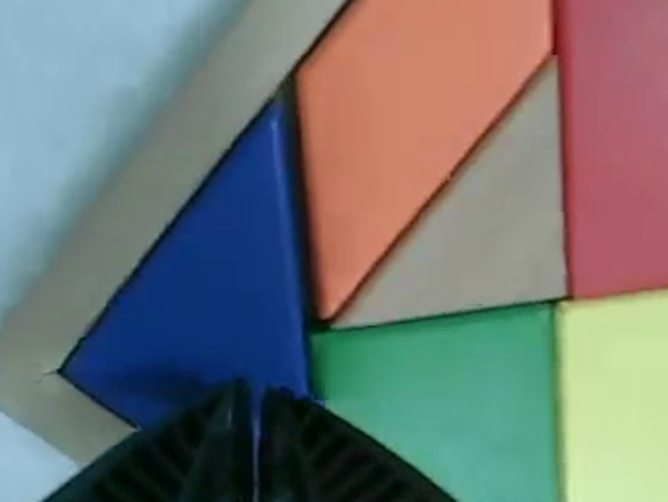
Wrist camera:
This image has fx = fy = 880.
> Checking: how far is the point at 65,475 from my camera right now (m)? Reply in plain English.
The point at 65,475 lies at roughly 0.131 m from the camera.
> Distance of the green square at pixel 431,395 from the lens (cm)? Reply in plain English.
Seen from the camera, the green square at pixel 431,395 lies at a depth of 12.7 cm.
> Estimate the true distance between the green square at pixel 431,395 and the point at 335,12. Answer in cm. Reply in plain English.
The Euclidean distance from the green square at pixel 431,395 to the point at 335,12 measures 5.5 cm.
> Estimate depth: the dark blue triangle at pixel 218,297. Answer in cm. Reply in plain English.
Measured from the camera, the dark blue triangle at pixel 218,297 is 12.3 cm away.
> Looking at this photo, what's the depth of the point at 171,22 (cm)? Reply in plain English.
Measured from the camera, the point at 171,22 is 12.3 cm away.
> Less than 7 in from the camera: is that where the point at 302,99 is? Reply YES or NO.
YES
